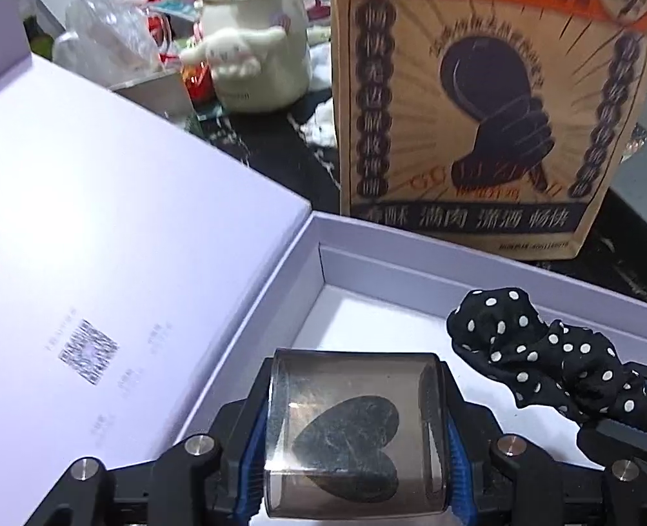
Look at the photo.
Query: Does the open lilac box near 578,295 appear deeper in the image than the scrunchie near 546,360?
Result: yes
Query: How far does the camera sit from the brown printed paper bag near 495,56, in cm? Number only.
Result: 13.3
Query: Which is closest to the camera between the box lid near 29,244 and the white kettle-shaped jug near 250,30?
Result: box lid
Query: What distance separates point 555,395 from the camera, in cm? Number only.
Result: 9.2
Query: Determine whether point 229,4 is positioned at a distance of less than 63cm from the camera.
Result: yes
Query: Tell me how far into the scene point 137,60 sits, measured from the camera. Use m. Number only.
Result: 0.257
